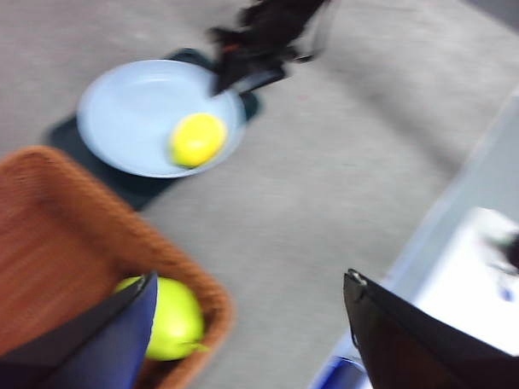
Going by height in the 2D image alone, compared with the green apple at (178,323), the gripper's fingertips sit higher.
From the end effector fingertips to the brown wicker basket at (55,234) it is 14.8 in.
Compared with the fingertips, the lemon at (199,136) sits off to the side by 2.5 in left.
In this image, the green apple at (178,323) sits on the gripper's left.
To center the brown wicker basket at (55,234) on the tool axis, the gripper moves 8.7 in left and 4.4 in down.
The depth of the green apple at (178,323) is 13.3 in.
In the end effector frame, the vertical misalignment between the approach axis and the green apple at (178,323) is 5.6 in down.
